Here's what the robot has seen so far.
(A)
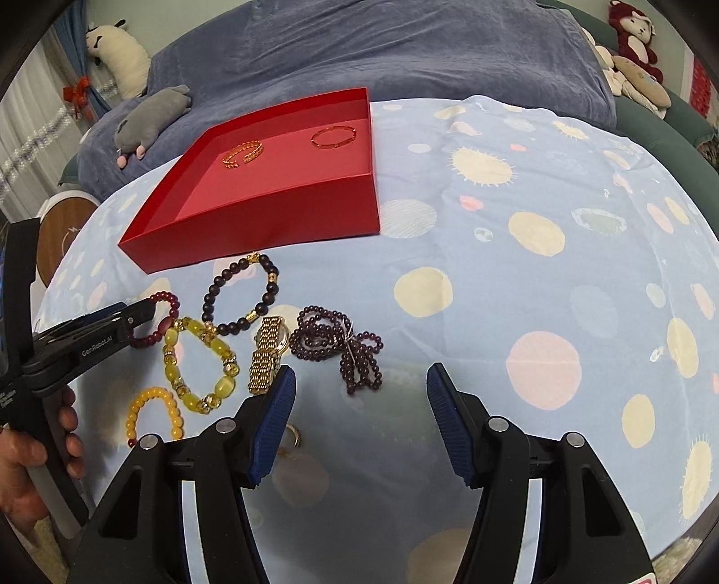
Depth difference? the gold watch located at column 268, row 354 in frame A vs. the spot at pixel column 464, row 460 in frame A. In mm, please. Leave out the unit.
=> 80
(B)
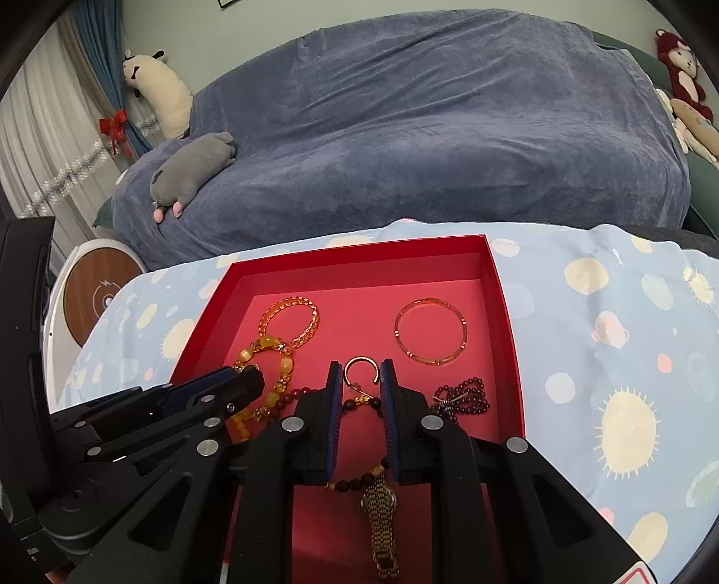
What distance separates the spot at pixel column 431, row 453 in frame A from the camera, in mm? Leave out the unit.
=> 115
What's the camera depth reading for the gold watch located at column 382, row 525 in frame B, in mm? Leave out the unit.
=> 120
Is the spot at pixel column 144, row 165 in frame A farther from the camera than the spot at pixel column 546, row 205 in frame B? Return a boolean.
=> True
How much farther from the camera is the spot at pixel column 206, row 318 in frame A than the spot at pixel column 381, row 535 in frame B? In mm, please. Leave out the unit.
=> 59
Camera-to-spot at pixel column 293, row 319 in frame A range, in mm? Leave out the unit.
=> 167
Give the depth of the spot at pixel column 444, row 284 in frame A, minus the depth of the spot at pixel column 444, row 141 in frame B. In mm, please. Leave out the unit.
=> -435
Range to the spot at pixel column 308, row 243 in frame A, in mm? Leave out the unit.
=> 200
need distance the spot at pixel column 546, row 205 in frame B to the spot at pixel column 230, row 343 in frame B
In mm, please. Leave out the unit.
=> 755
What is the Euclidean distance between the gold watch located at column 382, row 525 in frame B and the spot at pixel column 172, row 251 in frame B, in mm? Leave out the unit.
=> 1122
